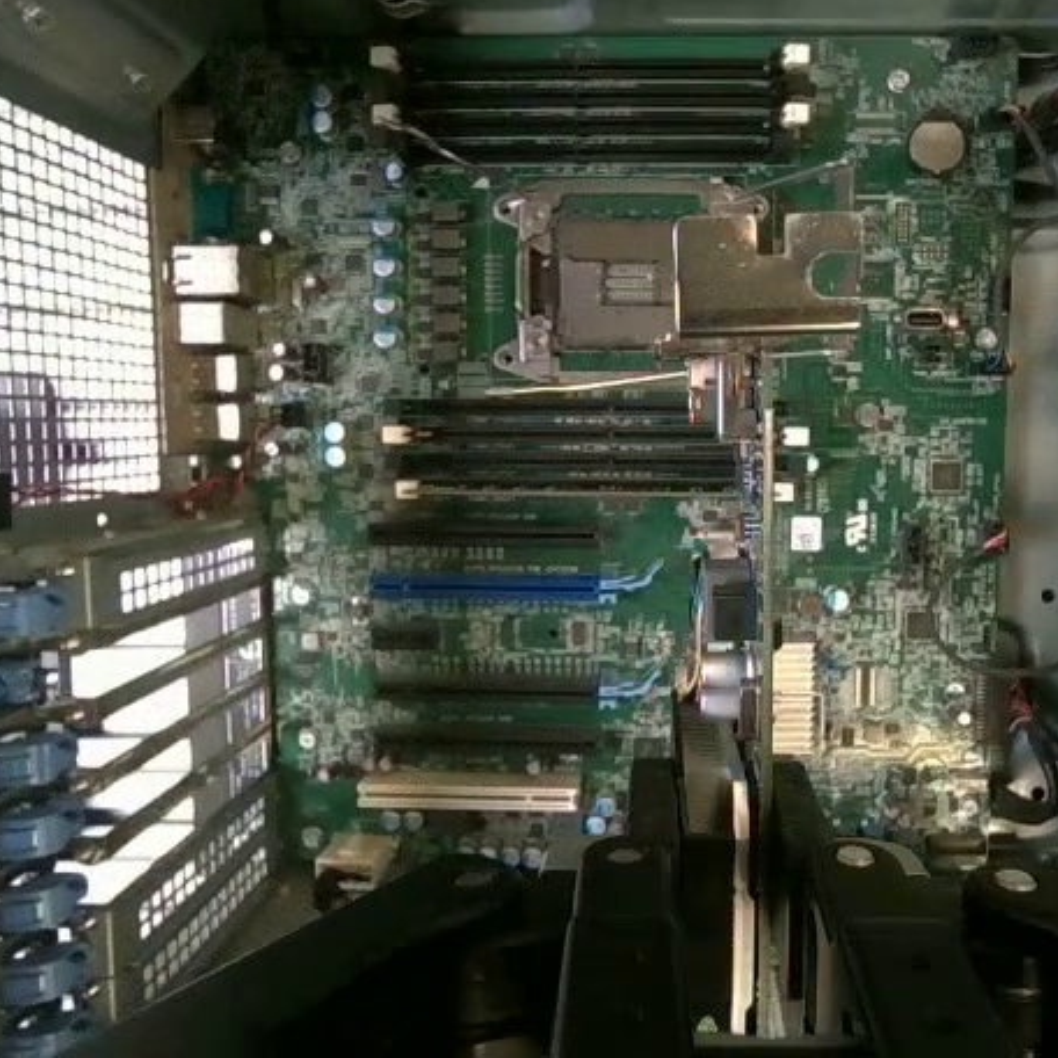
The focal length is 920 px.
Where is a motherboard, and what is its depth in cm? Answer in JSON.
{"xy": [622, 432], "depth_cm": 34.5}
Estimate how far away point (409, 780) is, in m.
0.355
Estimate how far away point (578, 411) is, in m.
0.346
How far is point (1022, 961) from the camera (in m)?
0.094
